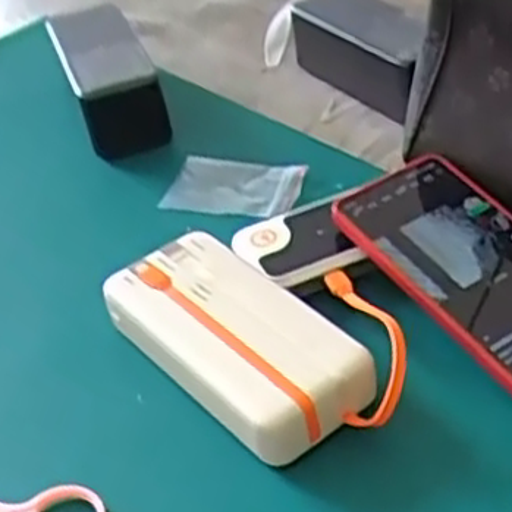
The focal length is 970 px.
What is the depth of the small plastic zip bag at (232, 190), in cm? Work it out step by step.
Opposite edges: (172, 182), (301, 193)
Actual size ≈ 7.7 cm
Size in pixels = √((301 − 172)² + (193 − 182)²) = 129 px
Depth = focal length × actual size ÷ size in pixels = 970 × 7.7 ÷ 129 = 57.9 cm
